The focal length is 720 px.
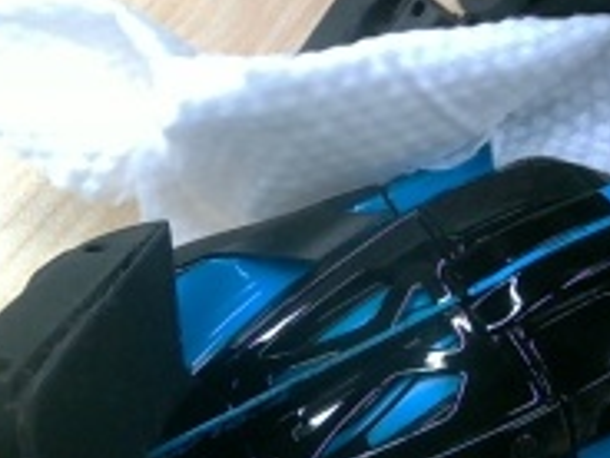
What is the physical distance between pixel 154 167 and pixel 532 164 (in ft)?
0.20

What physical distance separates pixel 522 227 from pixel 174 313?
0.146 feet

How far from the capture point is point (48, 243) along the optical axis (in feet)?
0.50

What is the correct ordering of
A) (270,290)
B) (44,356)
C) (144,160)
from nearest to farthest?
(44,356) → (270,290) → (144,160)

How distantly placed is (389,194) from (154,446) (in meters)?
0.05

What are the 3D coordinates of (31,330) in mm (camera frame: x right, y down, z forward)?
(-25, 9, 69)

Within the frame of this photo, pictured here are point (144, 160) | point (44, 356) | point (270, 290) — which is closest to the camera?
point (44, 356)

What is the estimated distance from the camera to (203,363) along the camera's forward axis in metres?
0.09

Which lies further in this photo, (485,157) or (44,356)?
(485,157)

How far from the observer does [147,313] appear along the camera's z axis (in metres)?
0.08

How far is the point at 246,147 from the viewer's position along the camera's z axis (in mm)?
109

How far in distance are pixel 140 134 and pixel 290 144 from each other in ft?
0.10

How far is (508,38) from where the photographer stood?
103 mm

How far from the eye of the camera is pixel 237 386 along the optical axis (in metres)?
0.09

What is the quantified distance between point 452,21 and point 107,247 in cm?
6.6

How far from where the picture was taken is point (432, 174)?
0.11 meters

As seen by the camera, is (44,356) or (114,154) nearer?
(44,356)

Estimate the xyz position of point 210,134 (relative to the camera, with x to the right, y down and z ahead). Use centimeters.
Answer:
(-1.4, -1.4, 10.9)

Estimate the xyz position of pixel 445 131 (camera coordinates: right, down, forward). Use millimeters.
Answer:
(22, -15, 110)

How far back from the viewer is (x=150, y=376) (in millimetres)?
82

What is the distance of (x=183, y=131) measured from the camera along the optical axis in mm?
109

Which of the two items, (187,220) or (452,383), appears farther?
(187,220)
